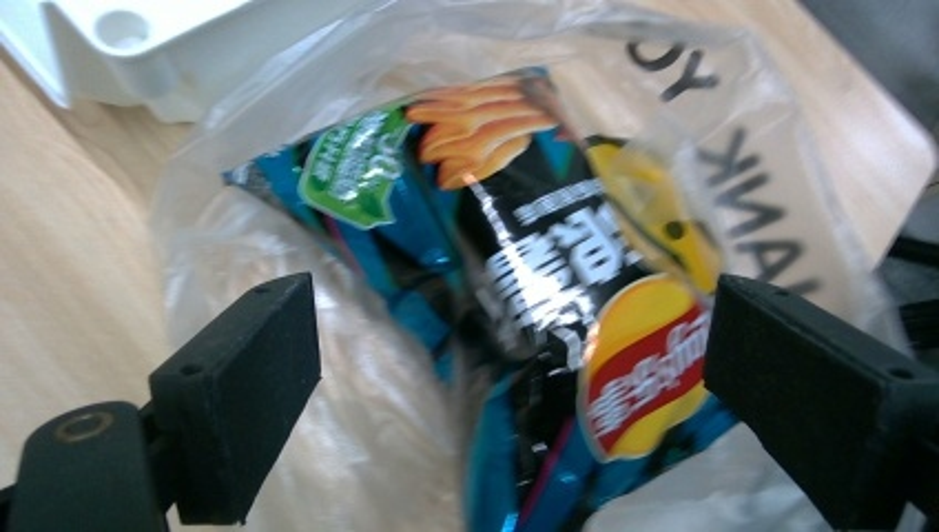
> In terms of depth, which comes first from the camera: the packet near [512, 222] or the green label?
the packet
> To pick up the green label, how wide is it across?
0.035 meters
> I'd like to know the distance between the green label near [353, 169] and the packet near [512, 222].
0.068 meters
